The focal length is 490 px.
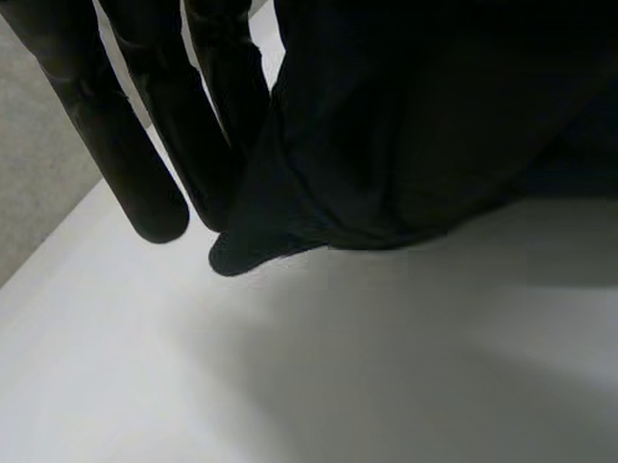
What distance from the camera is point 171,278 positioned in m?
0.299

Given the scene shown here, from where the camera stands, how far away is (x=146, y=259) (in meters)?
0.338

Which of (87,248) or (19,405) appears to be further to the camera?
(87,248)

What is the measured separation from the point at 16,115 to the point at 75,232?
15.9cm

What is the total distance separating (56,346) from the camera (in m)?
0.332

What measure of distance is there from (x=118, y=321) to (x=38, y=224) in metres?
0.320

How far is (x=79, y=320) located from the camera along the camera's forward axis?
336 millimetres

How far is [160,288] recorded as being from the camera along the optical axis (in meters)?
0.298

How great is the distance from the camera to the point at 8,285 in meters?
0.518

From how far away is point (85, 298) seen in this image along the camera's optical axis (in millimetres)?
355

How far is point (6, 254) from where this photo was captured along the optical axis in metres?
0.532

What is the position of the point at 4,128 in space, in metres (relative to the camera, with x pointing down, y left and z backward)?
(-0.113, 0.334, -0.519)

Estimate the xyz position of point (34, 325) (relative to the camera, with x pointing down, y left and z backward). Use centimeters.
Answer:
(7.6, 22.3, -38.5)

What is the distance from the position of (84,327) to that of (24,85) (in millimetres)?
347

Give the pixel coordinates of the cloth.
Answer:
[450,95]

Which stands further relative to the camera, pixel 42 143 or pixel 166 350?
pixel 42 143

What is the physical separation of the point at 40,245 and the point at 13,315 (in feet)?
0.437

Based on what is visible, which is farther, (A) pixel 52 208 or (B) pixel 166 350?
(A) pixel 52 208
